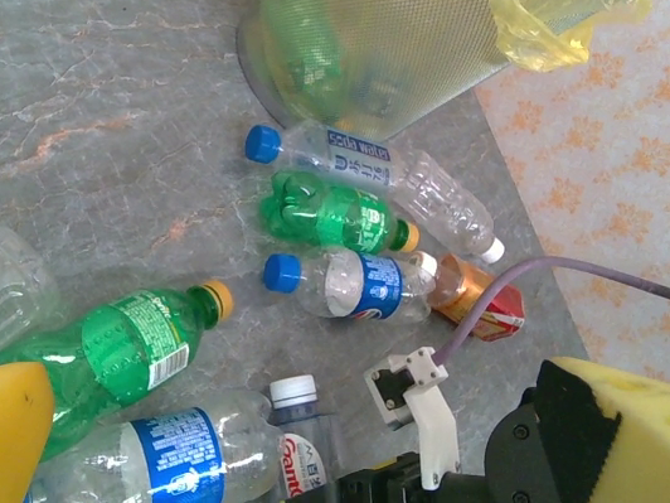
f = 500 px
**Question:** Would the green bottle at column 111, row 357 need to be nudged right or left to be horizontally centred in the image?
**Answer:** right

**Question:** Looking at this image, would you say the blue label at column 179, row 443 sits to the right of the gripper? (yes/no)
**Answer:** no

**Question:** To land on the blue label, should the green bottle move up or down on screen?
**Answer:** down

